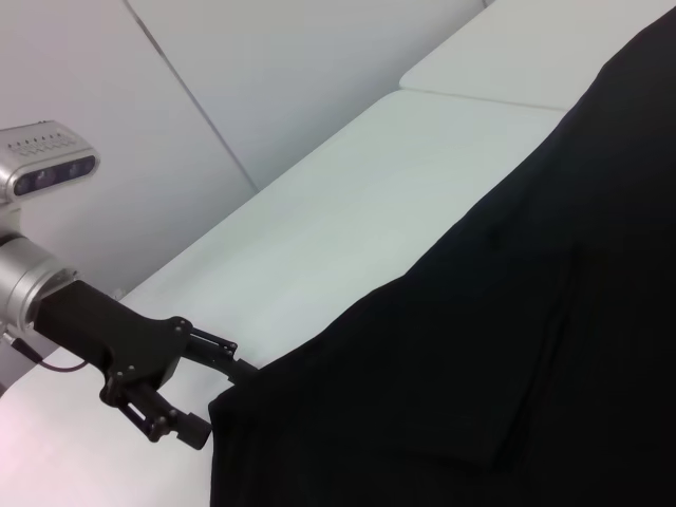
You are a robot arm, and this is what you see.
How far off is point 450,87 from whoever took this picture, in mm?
Approximately 716 mm
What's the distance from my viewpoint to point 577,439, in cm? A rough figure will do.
Approximately 33 cm
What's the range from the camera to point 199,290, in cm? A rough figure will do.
Approximately 65 cm
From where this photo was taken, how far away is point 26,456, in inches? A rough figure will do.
Approximately 22 in
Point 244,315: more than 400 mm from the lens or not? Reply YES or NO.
YES
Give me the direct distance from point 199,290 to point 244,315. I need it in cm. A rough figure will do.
Approximately 10 cm
